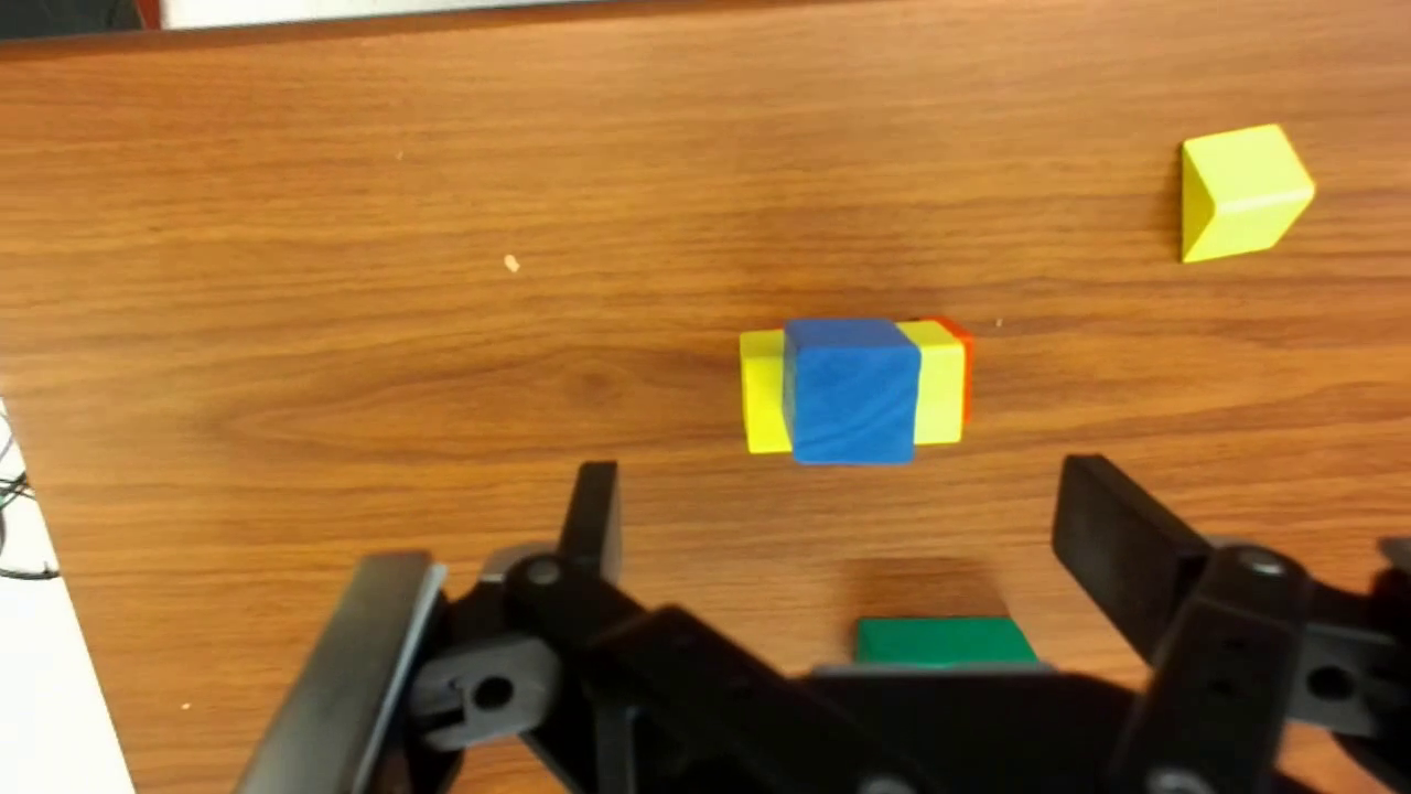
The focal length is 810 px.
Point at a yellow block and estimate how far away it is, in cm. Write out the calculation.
Location: (1247, 183)
Edge pixels: (1232, 132), (1253, 250)
Apparent span = √((1253 - 1232)² + (250 - 132)²) = 120 px
Physical span ≈ 3.8 cm
Depth = focal length · physical span / apparent span = 810 · 3.8 / 120 = 25.6 cm
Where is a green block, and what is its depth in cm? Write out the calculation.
Location: (898, 641)
Edge pixels: (855, 644), (1026, 641)
Apparent span = √((1026 - 855)² + (644 - 641)²) = 171 px
Physical span ≈ 6.2 cm
Depth = focal length · physical span / apparent span = 810 · 6.2 / 171 = 29.4 cm
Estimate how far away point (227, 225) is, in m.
0.272
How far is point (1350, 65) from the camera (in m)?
0.249
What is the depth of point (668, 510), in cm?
30.1
